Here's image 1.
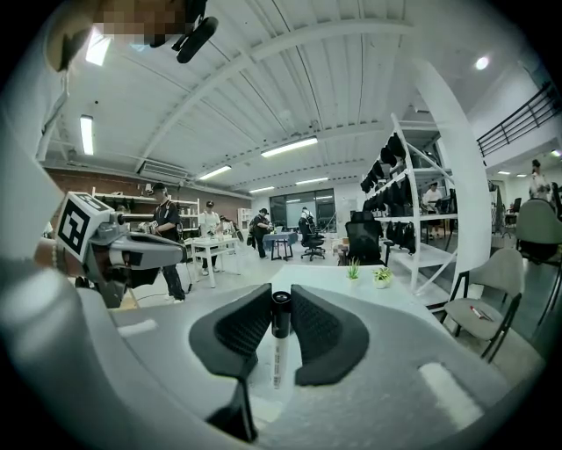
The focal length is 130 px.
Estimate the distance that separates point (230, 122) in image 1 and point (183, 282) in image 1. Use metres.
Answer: 3.01
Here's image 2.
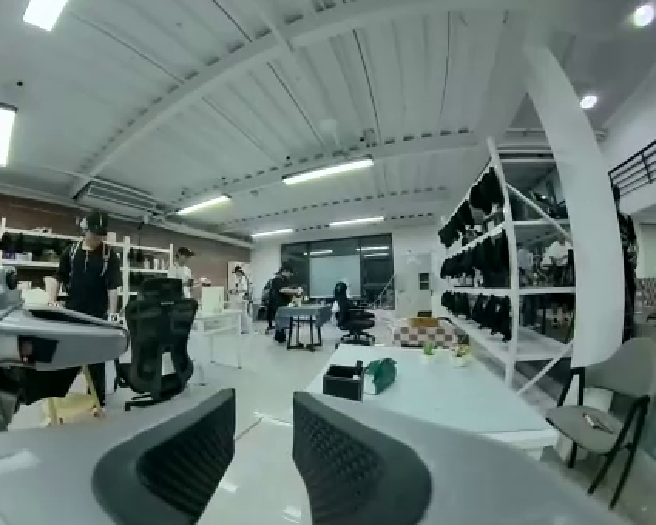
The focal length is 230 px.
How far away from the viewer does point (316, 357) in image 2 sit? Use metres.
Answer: 3.34
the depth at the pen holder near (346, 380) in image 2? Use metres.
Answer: 0.47
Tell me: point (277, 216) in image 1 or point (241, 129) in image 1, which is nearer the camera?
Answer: point (241, 129) in image 1
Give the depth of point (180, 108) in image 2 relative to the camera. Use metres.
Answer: 1.58
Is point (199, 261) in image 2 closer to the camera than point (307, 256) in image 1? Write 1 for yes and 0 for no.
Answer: 0
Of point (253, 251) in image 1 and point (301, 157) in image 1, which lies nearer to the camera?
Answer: point (301, 157) in image 1
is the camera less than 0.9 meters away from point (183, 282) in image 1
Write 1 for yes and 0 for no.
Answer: 0
